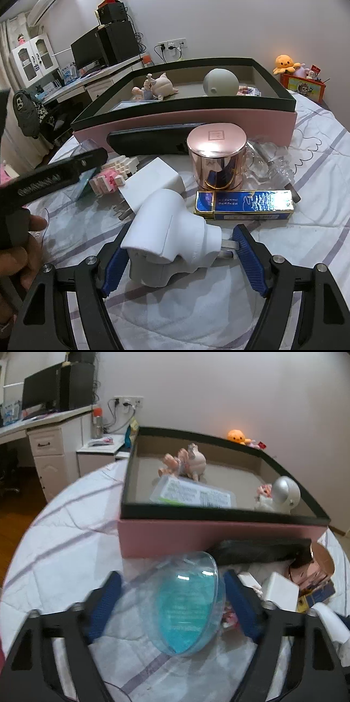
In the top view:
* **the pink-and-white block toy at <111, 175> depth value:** 147 mm.
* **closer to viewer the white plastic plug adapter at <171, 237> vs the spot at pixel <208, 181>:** The white plastic plug adapter at <171, 237>.
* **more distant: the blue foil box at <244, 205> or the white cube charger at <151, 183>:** The white cube charger.
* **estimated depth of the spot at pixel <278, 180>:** 120 mm.
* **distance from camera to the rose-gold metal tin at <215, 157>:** 106 mm.
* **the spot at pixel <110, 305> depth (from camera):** 90 mm.
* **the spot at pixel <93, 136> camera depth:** 201 mm.
